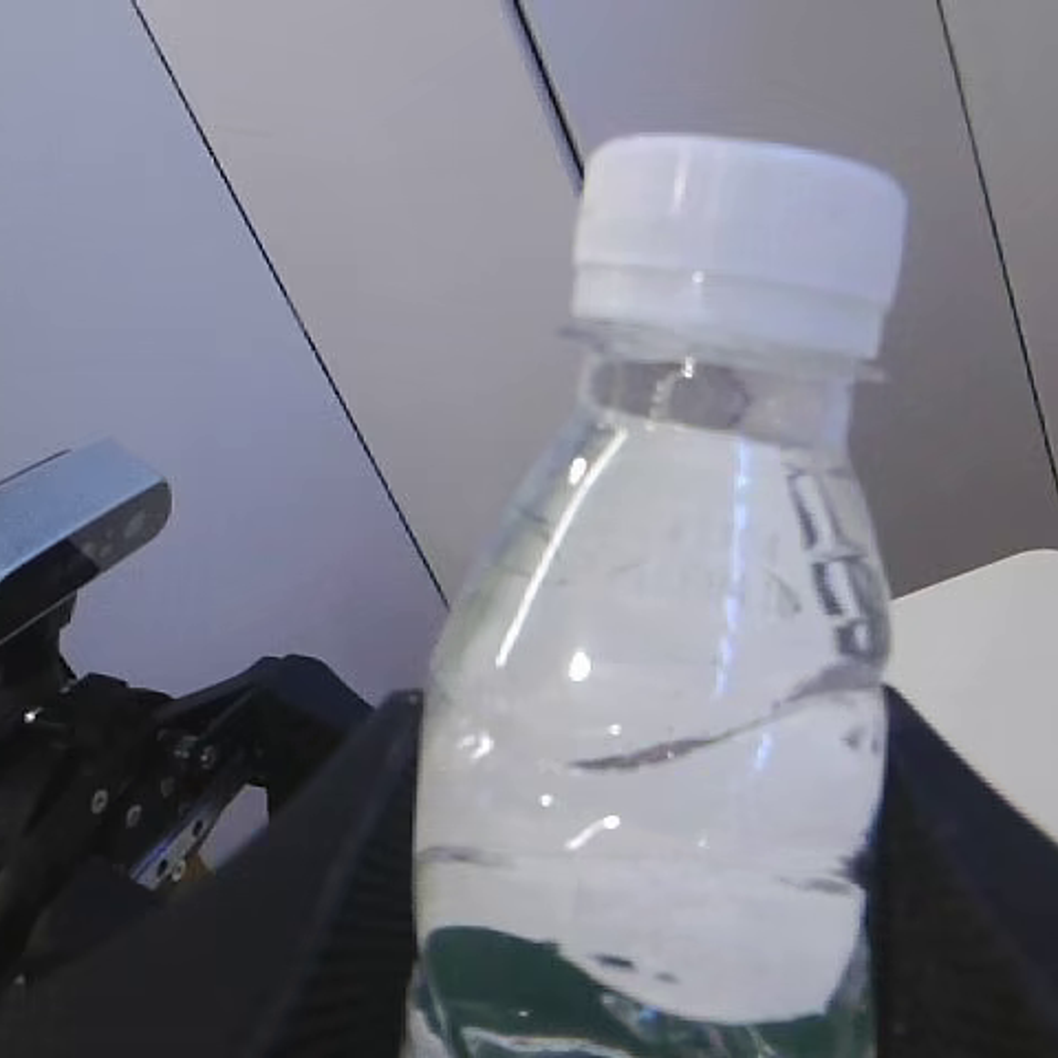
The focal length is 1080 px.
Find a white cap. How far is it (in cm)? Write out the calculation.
Location: (730, 241)
Edges: (579, 223), (901, 260)
Size in the image = √((901 - 579)² + (260 - 223)²) = 324 px
Actual size ≈ 3.1 cm
Depth = focal length × actual size / size in the image = 1080 × 3.1 / 324 = 10.3 cm
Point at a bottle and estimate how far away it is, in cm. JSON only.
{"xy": [651, 770], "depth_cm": 9.3}
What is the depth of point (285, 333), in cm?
129.7
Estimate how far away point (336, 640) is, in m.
1.428
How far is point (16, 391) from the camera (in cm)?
124.6
